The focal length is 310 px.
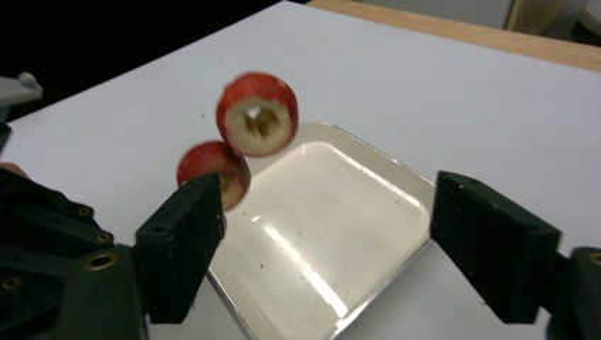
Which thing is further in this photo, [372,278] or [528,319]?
[372,278]

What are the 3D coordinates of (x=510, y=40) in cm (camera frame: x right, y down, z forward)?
(27.1, -16.6, 39.2)

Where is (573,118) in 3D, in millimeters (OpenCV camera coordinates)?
(230, -43, 257)

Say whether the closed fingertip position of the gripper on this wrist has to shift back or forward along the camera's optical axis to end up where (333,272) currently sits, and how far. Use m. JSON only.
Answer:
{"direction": "forward", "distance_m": 0.083}

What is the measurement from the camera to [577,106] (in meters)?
0.265

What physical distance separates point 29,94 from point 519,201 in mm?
288

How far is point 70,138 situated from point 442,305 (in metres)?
0.422

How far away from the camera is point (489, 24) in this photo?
1324mm

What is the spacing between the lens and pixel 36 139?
0.378 m

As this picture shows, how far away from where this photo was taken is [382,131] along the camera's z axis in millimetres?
284

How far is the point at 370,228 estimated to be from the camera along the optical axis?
0.698 feet

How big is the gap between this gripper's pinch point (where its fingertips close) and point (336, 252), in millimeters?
105

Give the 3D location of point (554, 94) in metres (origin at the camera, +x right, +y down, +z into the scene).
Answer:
(0.234, -0.069, 0.281)

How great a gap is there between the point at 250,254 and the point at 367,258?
8.0 centimetres

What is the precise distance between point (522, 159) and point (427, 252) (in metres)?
0.115

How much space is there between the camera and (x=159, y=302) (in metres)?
0.067

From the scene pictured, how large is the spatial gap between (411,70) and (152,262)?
1.146ft

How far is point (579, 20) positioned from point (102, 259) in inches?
80.67

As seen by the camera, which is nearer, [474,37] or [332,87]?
[332,87]

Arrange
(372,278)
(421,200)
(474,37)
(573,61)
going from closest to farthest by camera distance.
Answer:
(372,278)
(421,200)
(573,61)
(474,37)

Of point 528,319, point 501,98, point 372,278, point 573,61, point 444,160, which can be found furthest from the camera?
point 573,61

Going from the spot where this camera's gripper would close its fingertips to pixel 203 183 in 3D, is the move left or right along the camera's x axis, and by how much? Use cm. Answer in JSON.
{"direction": "left", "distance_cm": 3.7}

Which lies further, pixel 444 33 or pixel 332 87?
pixel 444 33

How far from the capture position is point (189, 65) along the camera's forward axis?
45.7 cm

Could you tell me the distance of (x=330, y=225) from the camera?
0.719 ft

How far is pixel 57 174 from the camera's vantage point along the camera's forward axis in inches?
12.61

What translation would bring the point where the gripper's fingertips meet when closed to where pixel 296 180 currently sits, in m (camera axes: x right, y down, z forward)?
(-0.011, 0.003, 0.143)
